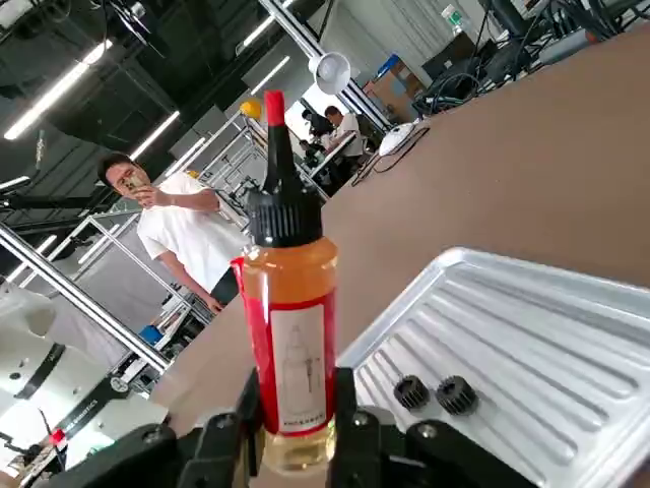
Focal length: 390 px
**Question:** Can you tell how far the bottle at column 289, row 305 is from the camera? Roughly is fine. Answer in a sentence.
**Answer:** The bottle at column 289, row 305 appears at a camera distance of 11 centimeters.

**Question:** Can you tell how far the white shirt at column 188, row 240 is from the camera? Roughly is fine. Answer in a sentence.
**Answer:** The white shirt at column 188, row 240 appears at a camera distance of 203 centimeters.

**Question:** Can you tell how far point column 632, row 20 is from the camera? Roughly is fine. Answer in a sentence.
**Answer:** Point column 632, row 20 appears at a camera distance of 53 centimeters.

**Question:** Can you tell how far point column 498, row 326 is from the camera? Roughly is fine. Answer in a sentence.
**Answer:** Point column 498, row 326 appears at a camera distance of 27 centimeters.

**Question:** Can you tell how far point column 544, row 37 is from the camera? Roughly is fine. Answer in a sentence.
**Answer:** Point column 544, row 37 appears at a camera distance of 74 centimeters.

**Question:** Can you tell how far point column 620, row 140 is from the camera? Roughly is fine. Answer in a sentence.
**Answer:** Point column 620, row 140 appears at a camera distance of 34 centimeters.

